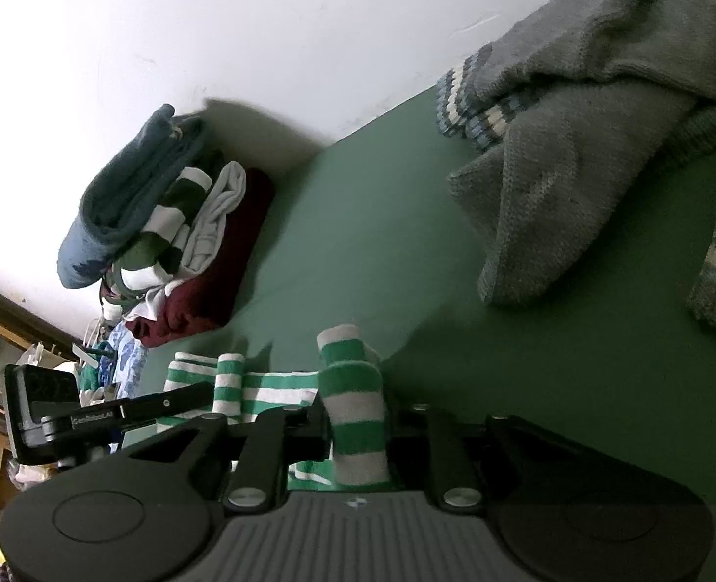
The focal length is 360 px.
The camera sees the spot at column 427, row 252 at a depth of 20.2 centimetres.
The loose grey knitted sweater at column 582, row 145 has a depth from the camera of 11.5 centimetres.
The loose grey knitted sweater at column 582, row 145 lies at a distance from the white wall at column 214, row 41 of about 33.8 centimetres.
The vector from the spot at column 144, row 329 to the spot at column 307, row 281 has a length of 28.1 centimetres.
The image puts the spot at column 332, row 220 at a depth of 29.2 centimetres.
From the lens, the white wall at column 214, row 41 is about 27.9 centimetres away.
